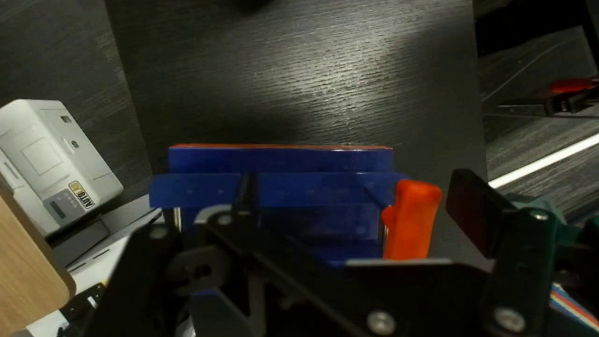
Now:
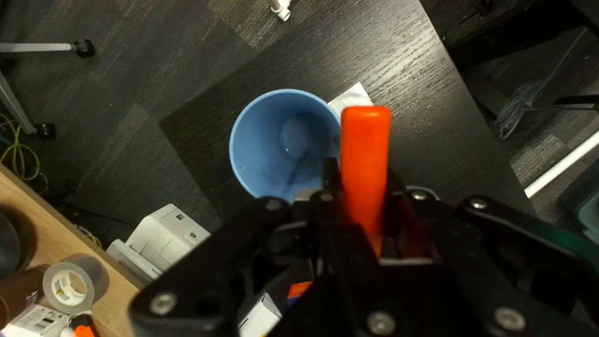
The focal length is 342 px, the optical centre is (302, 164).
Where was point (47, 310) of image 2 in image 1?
out of view
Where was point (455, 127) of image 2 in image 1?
[443, 26]
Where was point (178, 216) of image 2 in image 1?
[64, 117]
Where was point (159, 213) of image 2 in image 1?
[39, 104]
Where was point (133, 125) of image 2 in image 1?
out of view
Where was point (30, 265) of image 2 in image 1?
out of view
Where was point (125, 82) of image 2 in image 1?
out of view
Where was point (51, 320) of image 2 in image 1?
out of view
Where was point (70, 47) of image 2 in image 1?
out of view
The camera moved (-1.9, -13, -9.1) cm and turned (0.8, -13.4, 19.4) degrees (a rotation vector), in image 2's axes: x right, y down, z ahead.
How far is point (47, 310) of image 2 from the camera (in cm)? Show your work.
Match in image 1: out of view, so can't triangulate
Estimated depth ≈ 75.6 cm
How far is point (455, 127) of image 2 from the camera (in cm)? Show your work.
Match in image 1: (443, 26)
Lens distortion: small
Corrected for the turn = (443, 26) rotated by (-0.8, 13.4, -19.4) degrees = (482, -42)
Shift in y = -42 - 127 = -169 px
Pixels from centre = -42 - 164 = -206 px
Depth = (focal length * move down - pixels from centre * move ahead) / shift = (342 * (-13) - (-206) * (-9.1)) / (-169) = (-4446 - 1874.6) / (-169) = -6320.6 / (-169) = 37.4 cm
